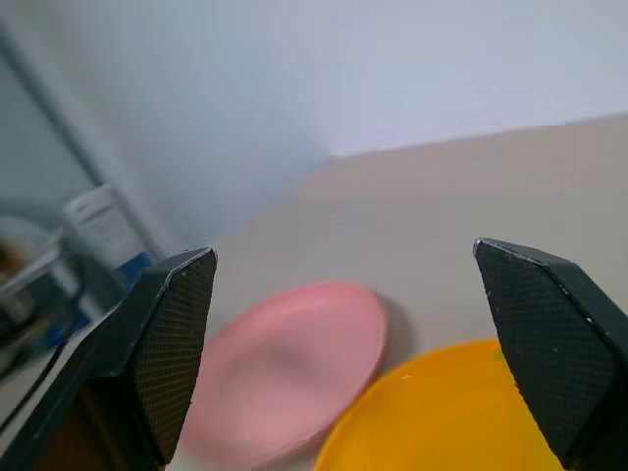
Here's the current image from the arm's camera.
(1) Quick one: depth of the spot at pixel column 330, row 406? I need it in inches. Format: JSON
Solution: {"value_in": 10.3}
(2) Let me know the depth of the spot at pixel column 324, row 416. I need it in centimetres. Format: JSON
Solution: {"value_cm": 25.5}
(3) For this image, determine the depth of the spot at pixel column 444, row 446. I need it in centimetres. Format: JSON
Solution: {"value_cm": 20.7}
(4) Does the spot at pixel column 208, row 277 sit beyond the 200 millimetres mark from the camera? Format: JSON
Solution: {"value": false}
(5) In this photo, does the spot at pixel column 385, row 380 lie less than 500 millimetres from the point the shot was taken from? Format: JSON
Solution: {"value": true}
